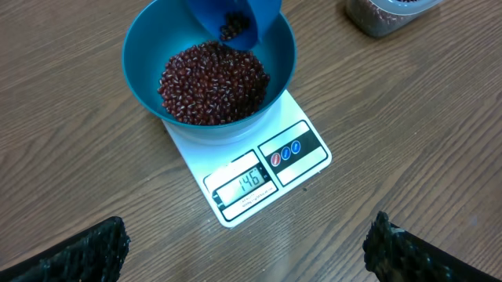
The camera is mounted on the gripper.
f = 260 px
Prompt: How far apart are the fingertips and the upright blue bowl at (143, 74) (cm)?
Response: 22.9

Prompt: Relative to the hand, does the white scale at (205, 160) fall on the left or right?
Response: left

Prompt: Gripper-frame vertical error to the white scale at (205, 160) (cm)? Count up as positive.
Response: -7.6

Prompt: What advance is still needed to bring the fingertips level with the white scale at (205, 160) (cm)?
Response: 18.3

